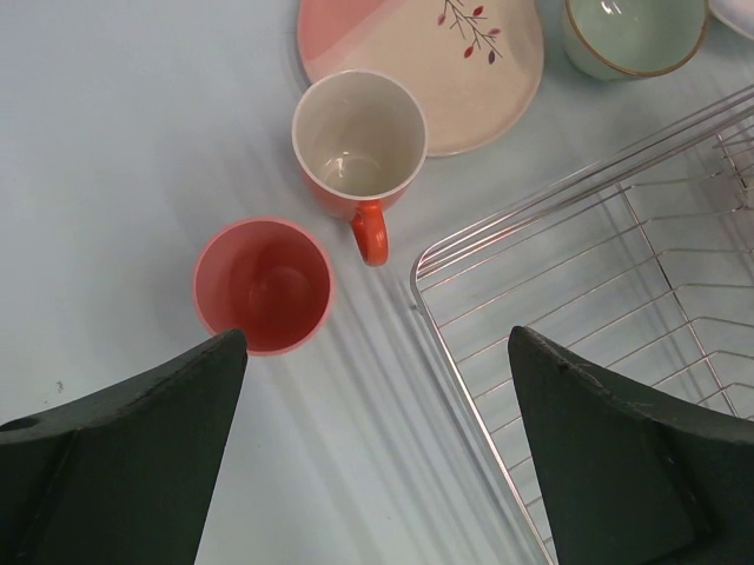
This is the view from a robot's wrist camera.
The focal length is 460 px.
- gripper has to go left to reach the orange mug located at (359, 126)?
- yes
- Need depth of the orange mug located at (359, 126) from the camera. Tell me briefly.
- Roughly 13.1 in from the viewpoint.
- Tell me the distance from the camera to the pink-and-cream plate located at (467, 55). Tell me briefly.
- Roughly 15.4 in.
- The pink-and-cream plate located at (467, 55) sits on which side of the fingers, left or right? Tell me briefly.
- Going by the photo, right.
